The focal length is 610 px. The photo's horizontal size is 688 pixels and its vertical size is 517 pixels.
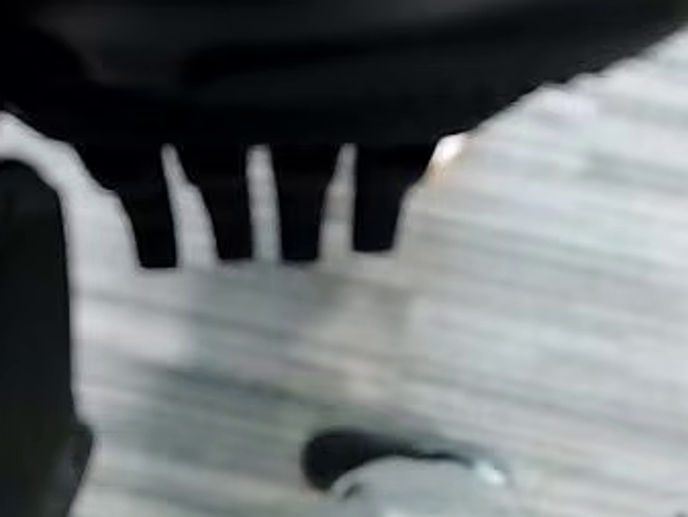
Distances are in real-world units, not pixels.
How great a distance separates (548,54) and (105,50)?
0.039m

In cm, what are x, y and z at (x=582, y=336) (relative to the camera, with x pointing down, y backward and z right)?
(7.1, -58.7, 22.1)

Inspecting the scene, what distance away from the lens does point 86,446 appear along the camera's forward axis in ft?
0.309

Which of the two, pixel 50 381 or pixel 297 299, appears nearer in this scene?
pixel 50 381

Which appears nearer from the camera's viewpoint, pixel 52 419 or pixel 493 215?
pixel 52 419

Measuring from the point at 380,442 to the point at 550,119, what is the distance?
0.353m

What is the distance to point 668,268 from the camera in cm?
60.1

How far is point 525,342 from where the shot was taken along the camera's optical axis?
1.914 feet

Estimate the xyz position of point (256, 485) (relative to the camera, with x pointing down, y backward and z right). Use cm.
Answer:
(20.5, -55.2, -7.9)

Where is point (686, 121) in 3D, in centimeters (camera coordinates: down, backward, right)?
(-13.5, -62.7, 33.5)

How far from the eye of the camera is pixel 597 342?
1.925 feet

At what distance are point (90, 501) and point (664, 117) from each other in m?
0.658

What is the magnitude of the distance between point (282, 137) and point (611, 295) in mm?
585

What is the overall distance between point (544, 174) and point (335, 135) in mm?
578

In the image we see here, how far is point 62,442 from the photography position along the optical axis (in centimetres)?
8.3

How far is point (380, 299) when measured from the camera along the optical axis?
0.584 meters

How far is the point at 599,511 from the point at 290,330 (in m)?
0.318

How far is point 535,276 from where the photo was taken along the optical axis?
59.4 cm

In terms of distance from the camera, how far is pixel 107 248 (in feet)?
1.912

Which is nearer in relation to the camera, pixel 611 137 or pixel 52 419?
pixel 52 419

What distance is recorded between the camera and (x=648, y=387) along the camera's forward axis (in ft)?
1.911
